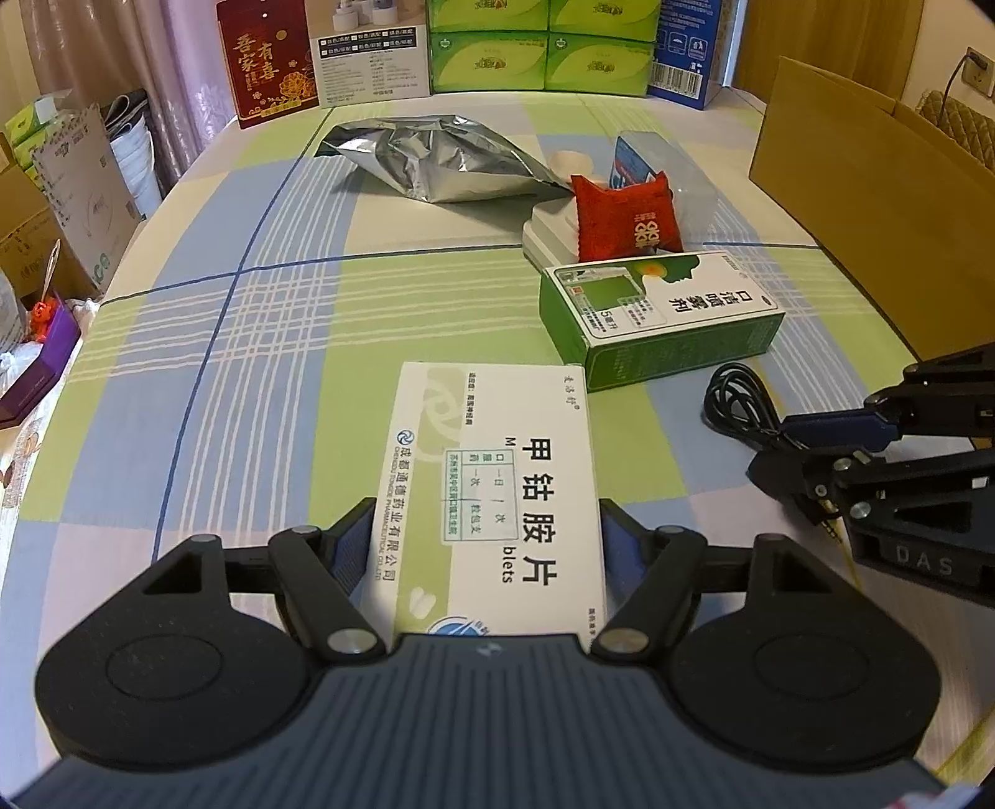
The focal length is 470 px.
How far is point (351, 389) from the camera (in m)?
0.21
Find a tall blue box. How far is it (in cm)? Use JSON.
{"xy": [696, 29], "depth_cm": 38.7}
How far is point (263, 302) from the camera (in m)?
0.24
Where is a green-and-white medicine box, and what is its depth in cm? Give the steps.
Position in the image: (485, 521)
Edge pixels: (376, 503), (597, 507)
Span in the image = sqrt((597 - 376)**2 + (507 - 503)**2) = 221 px
Actual span ~ 6.8 cm
Depth = focal length * actual span / span in the image = 470 * 6.8 / 221 = 14.5 cm
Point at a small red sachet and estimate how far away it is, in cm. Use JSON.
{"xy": [620, 223], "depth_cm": 20.9}
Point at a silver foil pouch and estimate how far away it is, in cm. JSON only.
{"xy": [433, 158], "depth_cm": 27.2}
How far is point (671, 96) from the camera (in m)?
0.47
